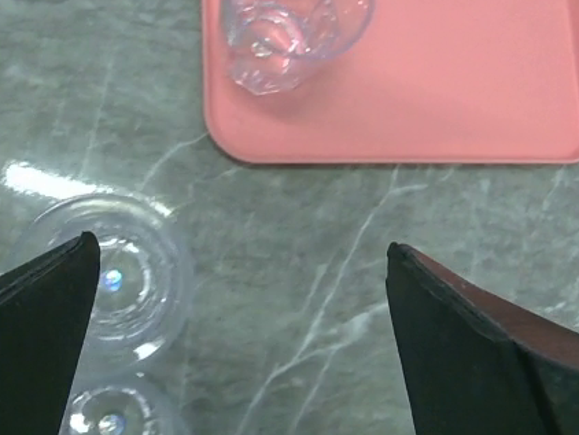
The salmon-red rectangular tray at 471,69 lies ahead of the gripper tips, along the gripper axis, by 9.8 inches.
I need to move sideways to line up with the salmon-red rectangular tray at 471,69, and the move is 6.3 inches to the right.
